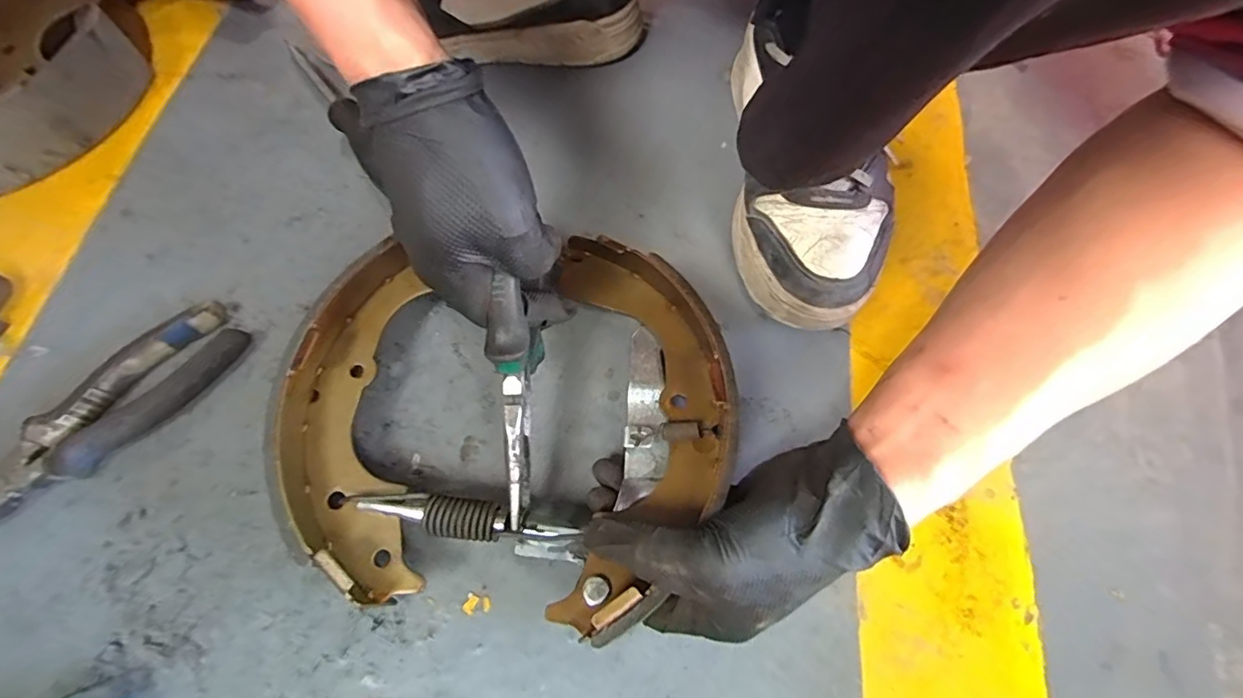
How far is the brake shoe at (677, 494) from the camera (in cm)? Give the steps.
Opposite edges: (616, 241), (600, 647)
Real span across the line of sight ≈ 23.5 cm
Apparent span = sqrt((616 - 600)^2 + (647 - 241)^2) = 406 px
Focal length ≈ 550 px
Depth = focal length * real span / apparent span = 550 * 23.5 / 406 = 31.8 cm
